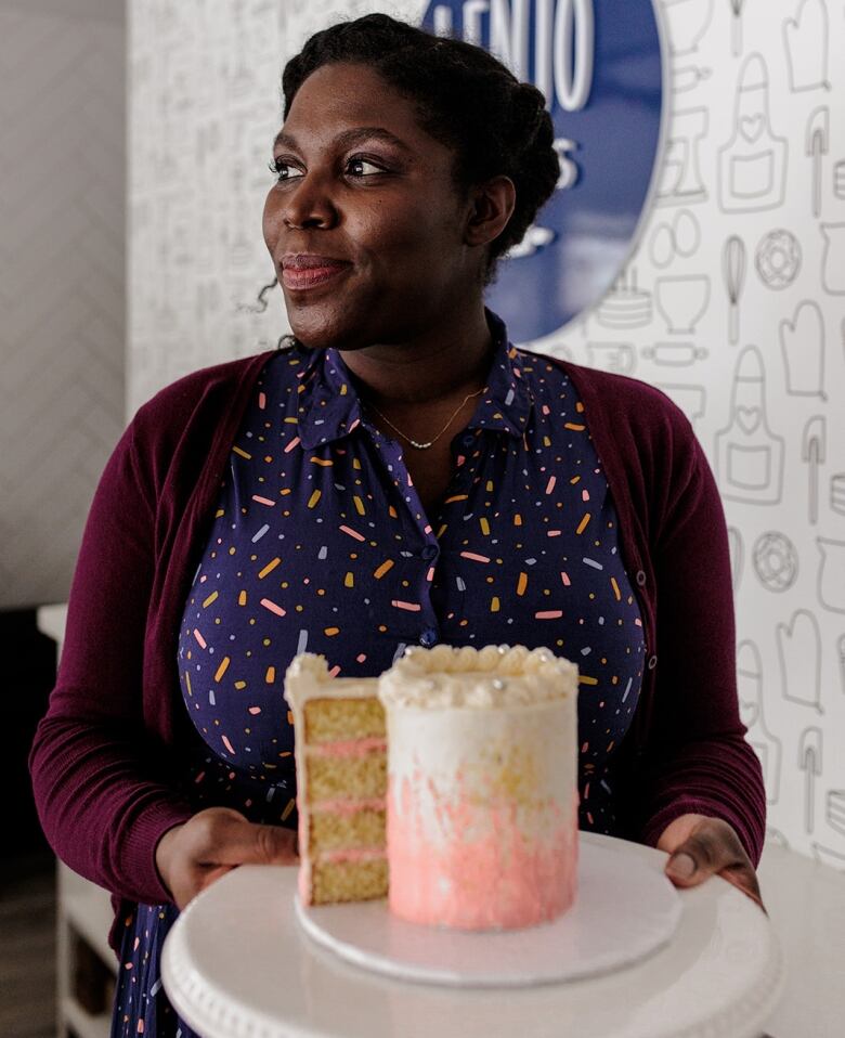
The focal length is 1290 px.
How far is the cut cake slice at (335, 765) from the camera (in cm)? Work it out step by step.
Opposite edges: (321, 657), (340, 904)
True size ≈ 15.2 cm
Apparent size = √((340 − 321)² + (904 − 657)²) = 248 px
Distance from the camera = focal length × true size ÷ apparent size = 1290 × 15.2 ÷ 248 = 79.1 cm
